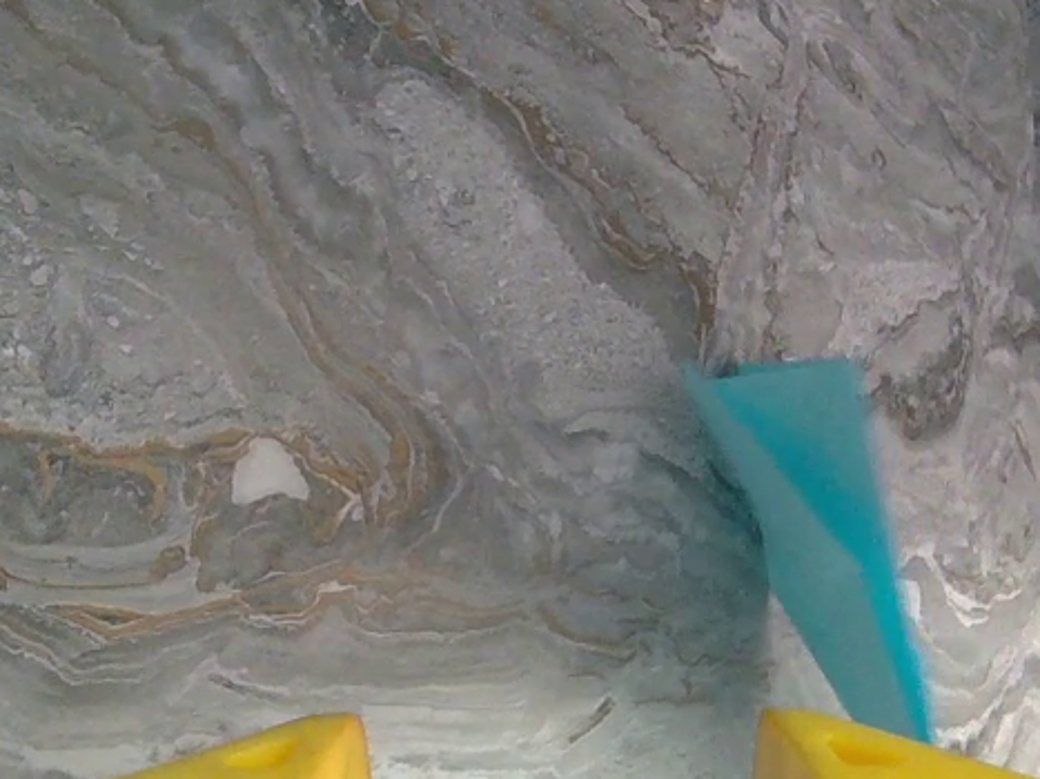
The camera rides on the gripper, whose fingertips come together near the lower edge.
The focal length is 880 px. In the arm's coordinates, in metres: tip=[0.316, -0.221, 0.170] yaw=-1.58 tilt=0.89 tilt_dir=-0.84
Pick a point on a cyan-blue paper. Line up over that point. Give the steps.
Cyan-blue paper: at (789, 423)
Spot straight below the gripper: (121, 629)
Error right in the image ≈ 0.227 m
Error up in the image ≈ 0.063 m
Image right, in the arm's axes = (cos(yaw), sin(yaw)) = (cos(-1.58), sin(-1.58)) = (-0.009, -1.000)
Image up, in the arm's axes = (-sin(yaw), cos(yaw)) = (1.000, -0.009)
Move = error right · image right + error up · image up = 0.227 · (-0.009, -1.000) + 0.063 · (1.000, -0.009) = (0.061, -0.228) m
Goal = tip + move = (0.316, -0.221) + (0.061, -0.228) = (0.377, -0.449) m
Distance to move = √(0.061² + (-0.228)²) = 0.236 m
Lined up before the move (within 0.02 m)? 0.236 ≥ 0.02, so no
